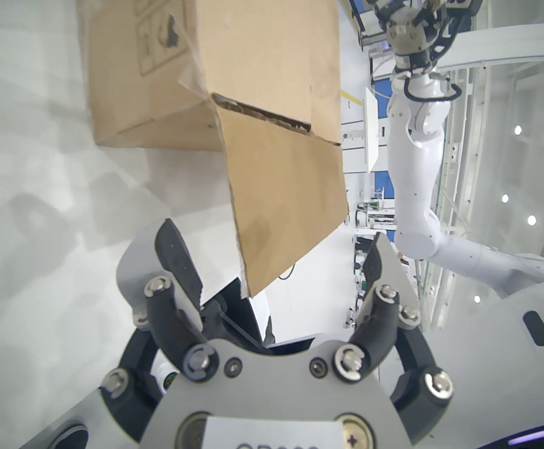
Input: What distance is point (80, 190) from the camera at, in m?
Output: approximately 0.182 m
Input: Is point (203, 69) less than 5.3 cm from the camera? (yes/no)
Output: no
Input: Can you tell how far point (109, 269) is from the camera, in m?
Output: approximately 0.206 m
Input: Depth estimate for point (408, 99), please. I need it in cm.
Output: approximately 35.7 cm
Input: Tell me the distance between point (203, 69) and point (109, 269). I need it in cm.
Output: approximately 21.6 cm
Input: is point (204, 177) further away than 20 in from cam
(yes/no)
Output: no
